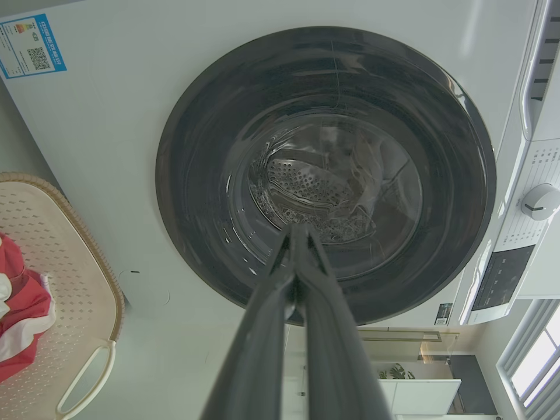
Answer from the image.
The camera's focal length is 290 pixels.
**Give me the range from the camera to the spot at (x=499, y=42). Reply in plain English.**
The distance between the lens and the spot at (x=499, y=42) is 29.5 cm.

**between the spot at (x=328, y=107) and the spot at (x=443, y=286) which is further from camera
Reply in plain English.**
In terms of distance to the camera, between the spot at (x=328, y=107) and the spot at (x=443, y=286) the larger belongs to the spot at (x=443, y=286).

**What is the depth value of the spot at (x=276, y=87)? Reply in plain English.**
Along the camera's viewing axis, the spot at (x=276, y=87) is 35.4 cm out.

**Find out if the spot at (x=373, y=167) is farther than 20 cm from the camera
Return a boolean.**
true

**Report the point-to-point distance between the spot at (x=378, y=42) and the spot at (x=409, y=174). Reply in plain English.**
The distance of the spot at (x=378, y=42) from the spot at (x=409, y=174) is about 17.6 cm.

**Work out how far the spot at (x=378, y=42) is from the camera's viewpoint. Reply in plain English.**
The spot at (x=378, y=42) sits 30.7 cm from the camera.

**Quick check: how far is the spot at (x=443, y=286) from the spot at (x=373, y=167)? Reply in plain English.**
The Euclidean distance from the spot at (x=443, y=286) to the spot at (x=373, y=167) measures 22.4 cm.

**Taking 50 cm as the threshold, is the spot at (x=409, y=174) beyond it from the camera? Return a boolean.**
false

